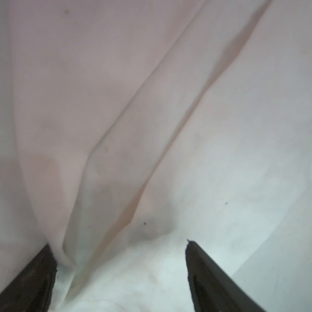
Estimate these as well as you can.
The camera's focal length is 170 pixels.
What's the length of the vector from the off-white t-shirt at (114, 135) to pixel (7, 71)?
Answer: 4.9 centimeters
Camera distance of pixel (263, 88)?
Answer: 10.6 centimeters
For the log: distance between pixel (263, 88) and pixel (84, 100)?
Answer: 9.4 centimeters
Need to know the nearer one: pixel (240, 114) or the off-white t-shirt at (114, 135).
Answer: The off-white t-shirt at (114, 135)
How far is pixel (7, 71) from me, looking through this camera?
Answer: 5.6 centimeters
Please tell me the depth of pixel (256, 73) as seen from the camera.
Answer: 10.1 centimeters
What's the distance to pixel (84, 100) from the camera position?
Answer: 7.1 centimeters
How far does pixel (184, 223) sit from pixel (256, 73)?
Answer: 8.7 centimeters
